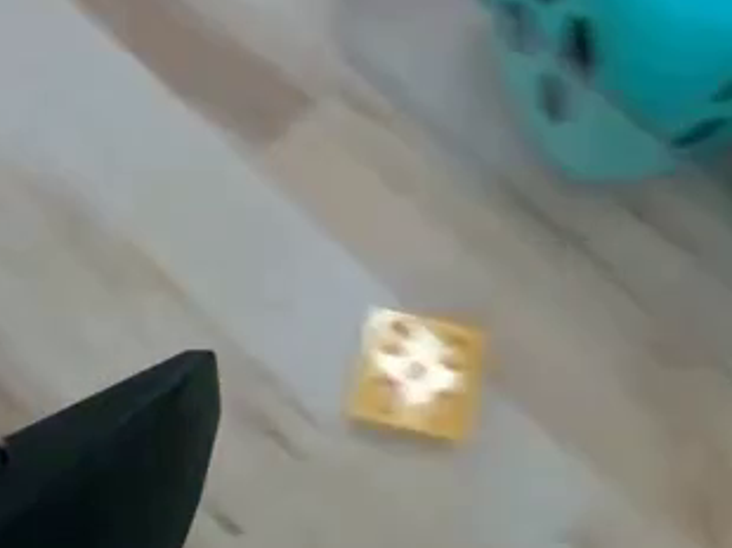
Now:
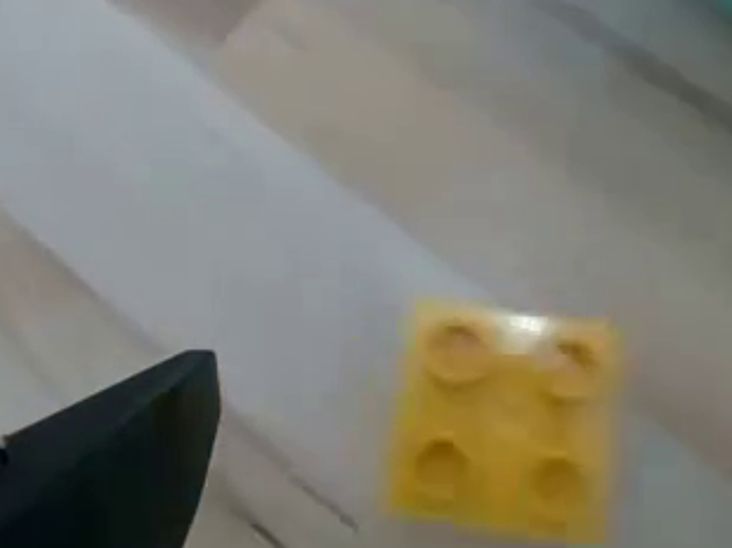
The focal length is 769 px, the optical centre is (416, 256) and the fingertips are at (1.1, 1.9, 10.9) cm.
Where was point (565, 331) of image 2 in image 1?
[455, 330]
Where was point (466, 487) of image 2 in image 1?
[397, 405]
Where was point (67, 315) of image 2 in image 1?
[156, 300]
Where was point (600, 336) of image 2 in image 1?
[475, 335]
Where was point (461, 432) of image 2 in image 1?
[396, 376]
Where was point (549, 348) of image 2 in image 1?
[446, 338]
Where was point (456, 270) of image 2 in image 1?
[393, 294]
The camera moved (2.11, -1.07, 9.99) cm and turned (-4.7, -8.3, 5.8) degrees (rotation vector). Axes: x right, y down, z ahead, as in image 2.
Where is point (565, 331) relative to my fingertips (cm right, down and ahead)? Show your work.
In image 1: (455, 330)
Lens distortion: small
With the camera's turn undone = (455, 330) rotated by (4.7, 8.3, -5.8) degrees = (572, 257)
Shift in y = 257 − 331 = -74 px
Pixels from centre = 257 − 256 = 1 px
Depth = (focal length × move down − pixels from centre × move ahead) / shift = (769 × (-1.07) − 1 × 9.99) / (-74) = (-822.83 − 9.99) / (-74) = -832.82 / (-74) = 11.3 cm
Right of the camera = (x − centre x) × depth / focal length = (565 − 416) × 11.3 / 769 = 2.2 cm
Down from the camera = (y − centre y) × depth / focal length = (331 − 256) × 11.3 / 769 = 1.1 cm
From the fingertips = (right, down, depth) − fingertips = (2.2, 1.1, 11.3) − (1.1, 1.9, 10.9) = (1.1, -0.8, 0.4) cm
Between the fingers? maybe
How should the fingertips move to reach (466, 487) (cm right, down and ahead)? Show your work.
In image 1: (397, 405)
Lens distortion: small
With the camera's turn undone = (397, 405) rotated by (4.7, 8.3, -5.8) degrees = (520, 337)
Shift in y = 337 − 487 = -150 px
Pixels from centre = 337 − 256 = 81 px
Depth = (focal length × move down − pixels from centre × move ahead) / shift = (769 × (-1.07) − 81 × 9.99) / (-150) = (-822.83 − 809.19) / (-150) = -1632.02 / (-150) = 10.9 cm
Right of the camera = (x − centre x) × depth / focal length = (466 − 416) × 10.9 / 769 = 0.7 cm
Down from the camera = (y − centre y) × depth / focal length = (487 − 256) × 10.9 / 769 = 3.3 cm
From the fingertips = (right, down, depth) − fingertips = (0.7, 3.3, 10.9) − (1.1, 1.9, 10.9) = (-0.4, 1.4, 0.0) cm
Between the fingers? maybe
